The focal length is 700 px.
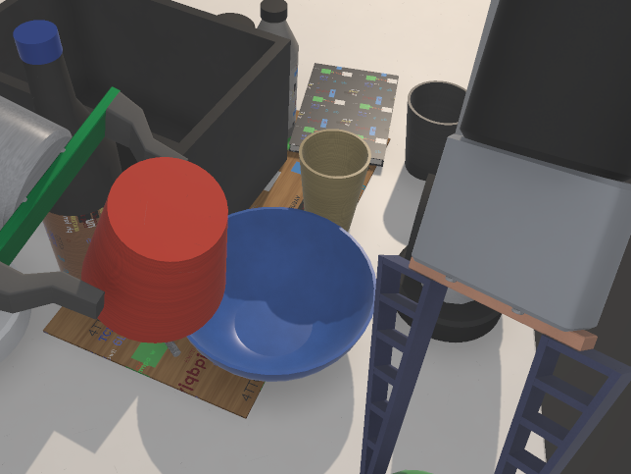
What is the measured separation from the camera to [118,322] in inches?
14.21

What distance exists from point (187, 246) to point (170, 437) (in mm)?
350

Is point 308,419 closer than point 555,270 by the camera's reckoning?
No

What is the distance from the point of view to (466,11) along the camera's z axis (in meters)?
1.089

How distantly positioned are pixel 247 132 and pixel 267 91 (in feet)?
0.160

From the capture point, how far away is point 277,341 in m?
0.676

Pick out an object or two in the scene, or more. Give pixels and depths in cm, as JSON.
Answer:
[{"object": "bowl", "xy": [288, 295], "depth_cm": 71.1}, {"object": "cup", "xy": [160, 250], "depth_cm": 31.4}, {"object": "book", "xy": [348, 106], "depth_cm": 90.0}]

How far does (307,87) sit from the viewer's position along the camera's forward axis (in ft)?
3.021

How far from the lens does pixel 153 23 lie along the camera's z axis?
77.4 cm

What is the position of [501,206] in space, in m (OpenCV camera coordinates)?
(0.076, -0.012, 0.286)

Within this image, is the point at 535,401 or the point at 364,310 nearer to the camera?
the point at 535,401

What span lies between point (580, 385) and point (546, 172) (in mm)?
1230

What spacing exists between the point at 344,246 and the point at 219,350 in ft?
0.516

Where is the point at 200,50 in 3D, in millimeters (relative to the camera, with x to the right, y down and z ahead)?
(-128, -208, 770)

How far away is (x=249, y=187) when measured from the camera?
768 mm

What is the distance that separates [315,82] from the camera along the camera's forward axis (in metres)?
0.928

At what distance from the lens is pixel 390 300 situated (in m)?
0.334
